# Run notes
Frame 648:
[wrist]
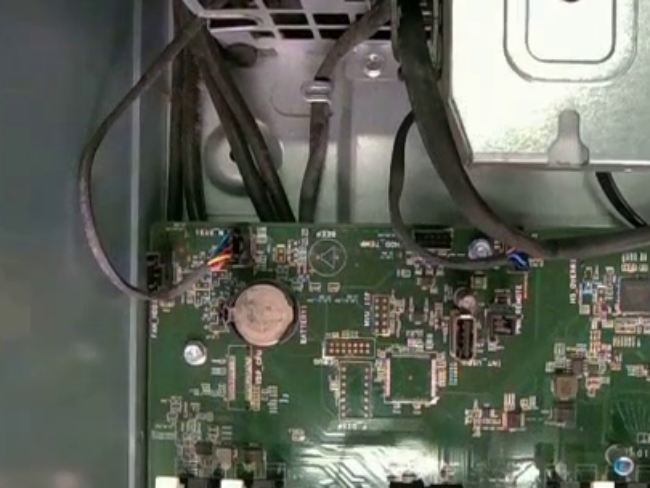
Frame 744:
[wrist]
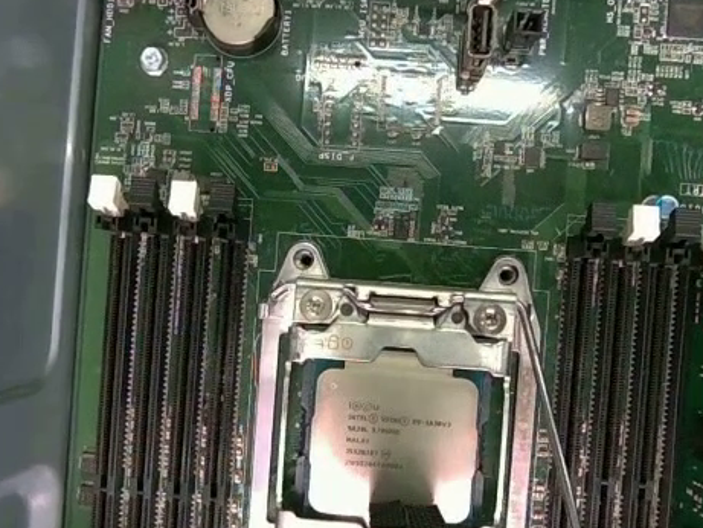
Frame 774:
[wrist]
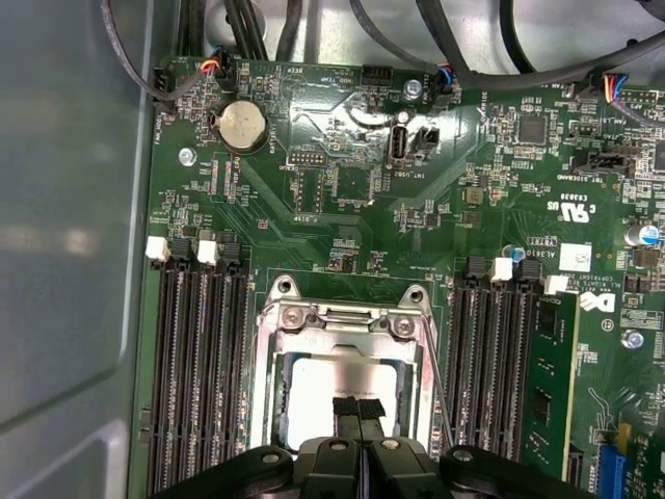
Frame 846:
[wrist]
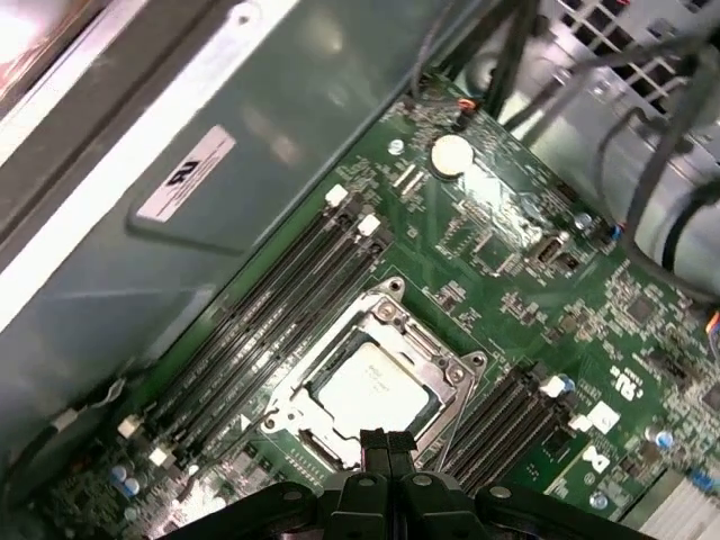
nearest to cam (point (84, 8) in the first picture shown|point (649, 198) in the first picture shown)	Point (84, 8) in the first picture shown.
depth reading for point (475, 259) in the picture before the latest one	15.7 cm.
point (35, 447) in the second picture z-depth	15.7 cm.
